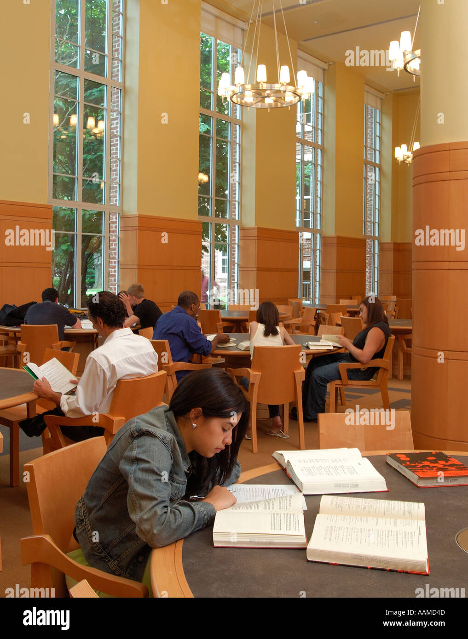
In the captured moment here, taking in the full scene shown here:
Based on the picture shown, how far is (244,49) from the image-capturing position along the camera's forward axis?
12.1m

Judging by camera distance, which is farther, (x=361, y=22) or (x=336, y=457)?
(x=361, y=22)

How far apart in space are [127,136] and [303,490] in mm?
8949

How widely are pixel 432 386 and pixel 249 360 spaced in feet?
7.70

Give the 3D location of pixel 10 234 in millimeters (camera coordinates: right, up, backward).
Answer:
(-3055, 1162, -8031)

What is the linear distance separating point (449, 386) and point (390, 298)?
34.0ft

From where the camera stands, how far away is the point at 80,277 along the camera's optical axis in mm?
9445

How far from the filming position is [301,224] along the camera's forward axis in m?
14.4

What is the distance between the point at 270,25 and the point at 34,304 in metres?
8.67

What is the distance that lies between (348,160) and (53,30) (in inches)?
342

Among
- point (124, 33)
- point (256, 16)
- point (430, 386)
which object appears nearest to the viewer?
point (430, 386)

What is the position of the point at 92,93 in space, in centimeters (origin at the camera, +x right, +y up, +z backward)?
(-227, 364, -941)

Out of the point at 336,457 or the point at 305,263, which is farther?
the point at 305,263

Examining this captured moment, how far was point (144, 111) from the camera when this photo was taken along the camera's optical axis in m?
9.77

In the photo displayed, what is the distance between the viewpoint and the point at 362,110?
1559cm

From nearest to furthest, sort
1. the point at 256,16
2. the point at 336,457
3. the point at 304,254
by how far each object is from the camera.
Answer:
the point at 336,457 → the point at 256,16 → the point at 304,254

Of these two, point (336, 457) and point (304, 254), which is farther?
point (304, 254)

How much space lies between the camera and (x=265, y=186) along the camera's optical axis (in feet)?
41.3

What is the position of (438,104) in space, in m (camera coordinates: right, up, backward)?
(1.42, 1.49, -4.07)

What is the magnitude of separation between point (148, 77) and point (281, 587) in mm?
9779

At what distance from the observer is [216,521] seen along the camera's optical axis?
1.58 metres

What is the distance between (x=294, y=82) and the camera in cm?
1318

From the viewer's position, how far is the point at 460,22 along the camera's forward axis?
12.9ft
